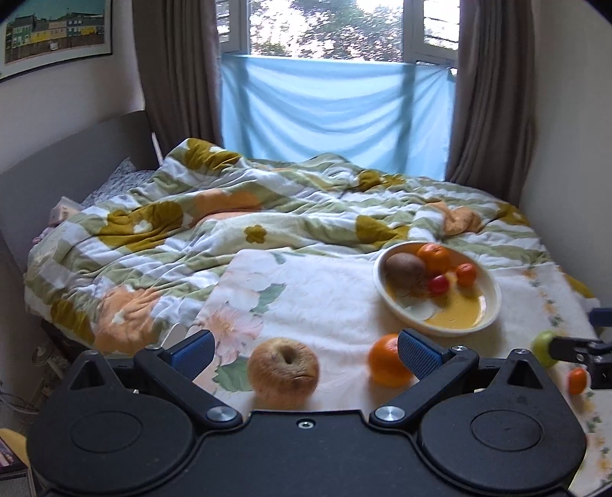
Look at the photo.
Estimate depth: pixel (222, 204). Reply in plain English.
Estimated at 92.5 cm.
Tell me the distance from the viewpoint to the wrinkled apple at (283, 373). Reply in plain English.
Its depth is about 23.8 cm.
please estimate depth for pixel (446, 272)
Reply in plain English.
Pixel (446, 272) sits about 39.6 cm away.
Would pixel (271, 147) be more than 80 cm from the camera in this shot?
yes
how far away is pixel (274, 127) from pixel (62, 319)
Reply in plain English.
Roughly 139.2 cm in a straight line.
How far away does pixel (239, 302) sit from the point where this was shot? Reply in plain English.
It's roughly 38.7 cm from the lens.
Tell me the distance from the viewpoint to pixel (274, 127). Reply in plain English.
It's roughly 147.1 cm from the lens.
